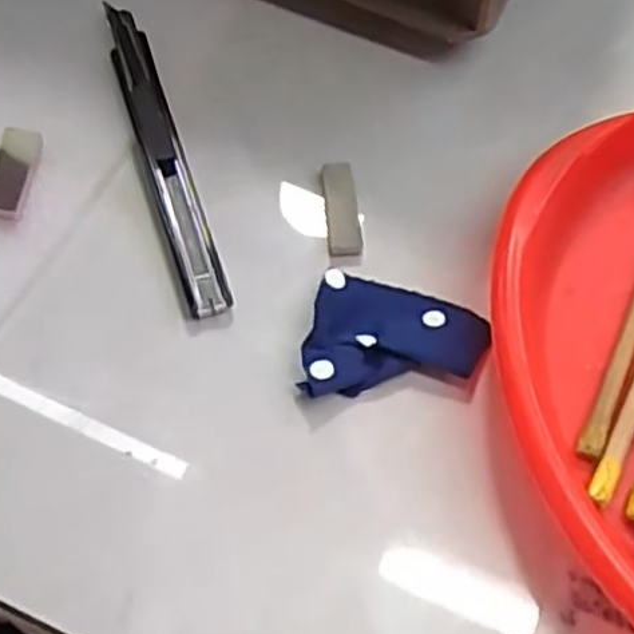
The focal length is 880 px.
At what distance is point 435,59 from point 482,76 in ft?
0.072

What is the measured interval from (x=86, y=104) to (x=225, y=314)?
0.105 m

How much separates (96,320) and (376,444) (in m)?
0.104

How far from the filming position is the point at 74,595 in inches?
10.53

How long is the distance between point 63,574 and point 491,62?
24.8 centimetres

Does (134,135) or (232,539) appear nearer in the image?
(232,539)

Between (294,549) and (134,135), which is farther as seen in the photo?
(134,135)

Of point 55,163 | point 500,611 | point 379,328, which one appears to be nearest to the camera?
point 500,611

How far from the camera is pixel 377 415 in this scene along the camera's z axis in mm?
293

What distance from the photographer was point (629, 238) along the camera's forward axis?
320 millimetres

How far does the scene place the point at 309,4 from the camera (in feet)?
1.226

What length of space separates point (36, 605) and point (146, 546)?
0.112 feet

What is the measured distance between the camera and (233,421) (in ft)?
0.963

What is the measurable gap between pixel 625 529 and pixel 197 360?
0.150m

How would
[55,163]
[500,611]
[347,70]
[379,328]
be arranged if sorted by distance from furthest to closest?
[347,70] → [55,163] → [379,328] → [500,611]

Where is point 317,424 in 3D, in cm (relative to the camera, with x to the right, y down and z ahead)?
(0.0, 3.5, 29.1)

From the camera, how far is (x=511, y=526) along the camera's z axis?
278mm

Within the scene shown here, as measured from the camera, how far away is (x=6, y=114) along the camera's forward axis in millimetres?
340

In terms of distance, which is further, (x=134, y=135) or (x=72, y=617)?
(x=134, y=135)

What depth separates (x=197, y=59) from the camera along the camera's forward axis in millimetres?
366

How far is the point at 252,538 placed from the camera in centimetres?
27.6

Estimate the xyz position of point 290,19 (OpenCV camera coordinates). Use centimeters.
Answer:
(-1.1, -12.8, 37.8)

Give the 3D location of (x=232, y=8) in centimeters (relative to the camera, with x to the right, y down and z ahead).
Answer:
(-3.6, -13.2, 37.9)
